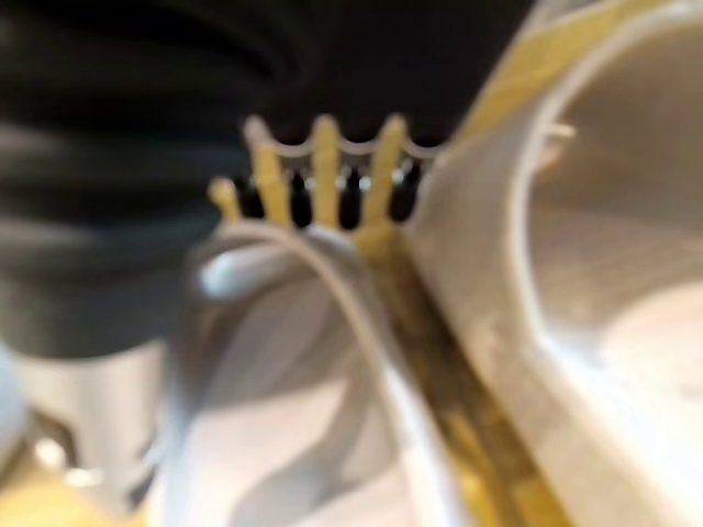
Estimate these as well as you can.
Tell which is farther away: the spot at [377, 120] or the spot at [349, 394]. the spot at [349, 394]
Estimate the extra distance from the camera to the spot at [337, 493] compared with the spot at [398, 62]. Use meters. 0.075 m
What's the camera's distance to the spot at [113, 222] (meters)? 0.064 m
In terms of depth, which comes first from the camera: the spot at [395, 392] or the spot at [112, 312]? the spot at [112, 312]
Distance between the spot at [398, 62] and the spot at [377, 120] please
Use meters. 0.015 m
